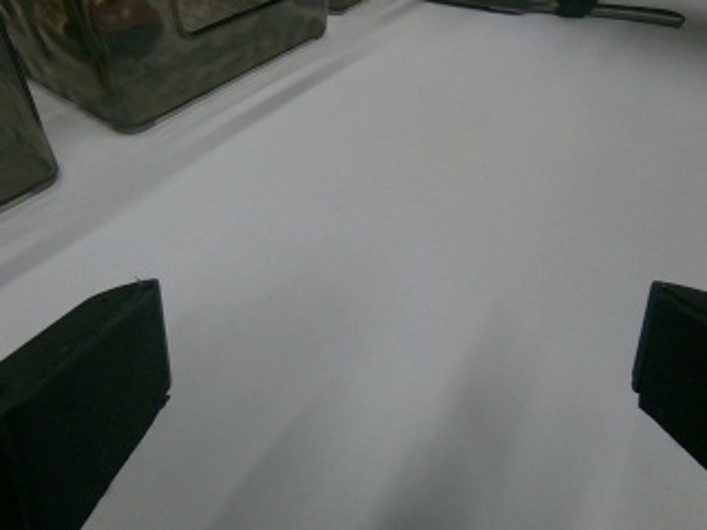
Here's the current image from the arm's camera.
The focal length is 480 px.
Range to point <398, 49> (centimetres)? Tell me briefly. The depth of point <398, 49> is 29.8 centimetres.
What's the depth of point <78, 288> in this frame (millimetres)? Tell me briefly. The camera is separated from point <78, 288> by 157 millimetres.
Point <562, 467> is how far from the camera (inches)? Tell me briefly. The range from the camera to point <562, 467> is 5.4 inches.
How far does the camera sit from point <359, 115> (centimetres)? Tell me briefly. From the viewpoint of this photo, point <359, 115> is 24.4 centimetres away.
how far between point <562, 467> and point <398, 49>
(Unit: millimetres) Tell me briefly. From point <562, 467> to point <398, 49> it is 254 millimetres.
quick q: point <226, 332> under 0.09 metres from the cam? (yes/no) no
